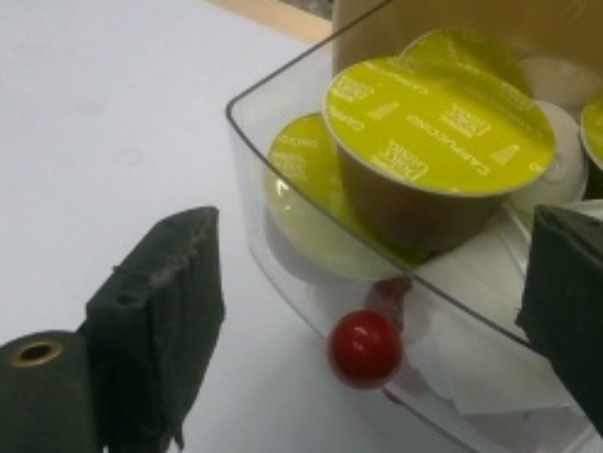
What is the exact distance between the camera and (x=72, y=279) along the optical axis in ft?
0.945

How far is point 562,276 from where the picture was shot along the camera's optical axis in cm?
8.6

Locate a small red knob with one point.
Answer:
[365,348]

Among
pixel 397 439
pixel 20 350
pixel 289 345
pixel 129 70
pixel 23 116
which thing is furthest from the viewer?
pixel 129 70

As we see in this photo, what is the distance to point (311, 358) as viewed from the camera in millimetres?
264

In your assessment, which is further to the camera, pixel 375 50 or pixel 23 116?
pixel 23 116

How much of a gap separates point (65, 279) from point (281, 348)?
121 mm

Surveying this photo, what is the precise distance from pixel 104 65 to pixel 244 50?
114 millimetres

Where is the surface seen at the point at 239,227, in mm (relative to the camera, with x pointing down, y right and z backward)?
(1, -36, -318)

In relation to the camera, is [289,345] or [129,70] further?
[129,70]

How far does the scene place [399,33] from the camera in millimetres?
180

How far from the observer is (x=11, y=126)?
368 mm

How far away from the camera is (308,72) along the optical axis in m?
0.163

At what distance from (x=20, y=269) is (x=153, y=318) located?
0.255 meters

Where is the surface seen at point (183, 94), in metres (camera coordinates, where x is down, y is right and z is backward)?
(-0.100, -0.089, -0.405)

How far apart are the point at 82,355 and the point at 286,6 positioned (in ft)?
1.721

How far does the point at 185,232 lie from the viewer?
0.090m

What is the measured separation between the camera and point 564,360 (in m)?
0.086
